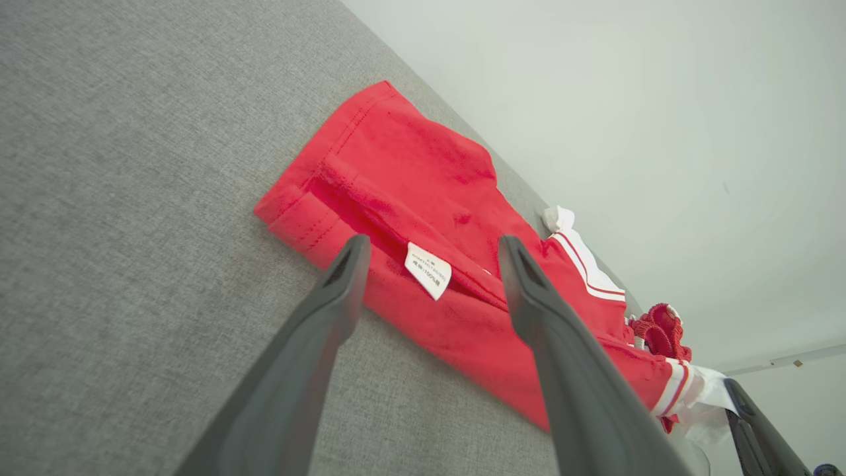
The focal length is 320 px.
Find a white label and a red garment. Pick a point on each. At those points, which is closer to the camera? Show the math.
White label: at (427, 266), depth ≈ 17.1 cm
Red garment: at (388, 179), depth ≈ 21.6 cm
Compare the depths: 17.1 < 21.6
Closer to the camera: white label
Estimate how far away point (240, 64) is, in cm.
18.1
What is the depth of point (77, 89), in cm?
12.1
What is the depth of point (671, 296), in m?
0.813
